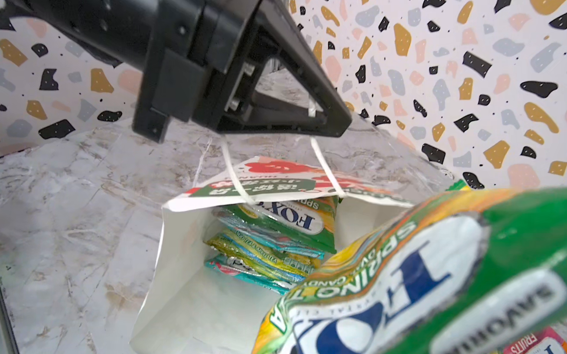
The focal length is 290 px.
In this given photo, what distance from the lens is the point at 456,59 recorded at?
1.791ft

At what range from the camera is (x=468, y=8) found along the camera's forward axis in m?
0.502

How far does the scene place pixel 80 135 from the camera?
0.607 m

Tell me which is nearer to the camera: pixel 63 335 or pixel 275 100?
pixel 275 100

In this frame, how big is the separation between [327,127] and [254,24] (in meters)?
0.068

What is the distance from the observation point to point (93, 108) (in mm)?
674

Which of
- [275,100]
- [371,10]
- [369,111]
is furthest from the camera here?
[369,111]

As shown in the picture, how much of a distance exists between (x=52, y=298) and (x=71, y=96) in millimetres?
413

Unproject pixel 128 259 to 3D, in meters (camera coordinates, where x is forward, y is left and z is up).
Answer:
(0.425, 0.217, -0.110)

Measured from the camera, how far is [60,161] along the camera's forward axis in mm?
554

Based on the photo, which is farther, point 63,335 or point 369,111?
point 369,111

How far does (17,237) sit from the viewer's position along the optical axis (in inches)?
17.38

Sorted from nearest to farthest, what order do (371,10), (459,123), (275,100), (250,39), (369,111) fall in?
(250,39) → (275,100) → (459,123) → (371,10) → (369,111)

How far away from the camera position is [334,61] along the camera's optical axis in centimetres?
77.4

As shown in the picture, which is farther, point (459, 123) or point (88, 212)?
point (459, 123)

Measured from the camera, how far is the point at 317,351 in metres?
0.072

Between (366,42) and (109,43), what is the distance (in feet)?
2.148

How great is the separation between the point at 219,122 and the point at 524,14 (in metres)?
0.548

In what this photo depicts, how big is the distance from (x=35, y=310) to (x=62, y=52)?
0.445 m

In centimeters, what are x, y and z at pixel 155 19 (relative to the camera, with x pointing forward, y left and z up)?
(11.1, 4.5, 5.2)

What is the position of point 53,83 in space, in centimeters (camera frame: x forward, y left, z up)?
(60.9, 43.8, 16.5)

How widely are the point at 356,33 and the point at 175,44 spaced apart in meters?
0.674

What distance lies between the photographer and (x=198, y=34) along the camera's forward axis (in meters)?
0.116
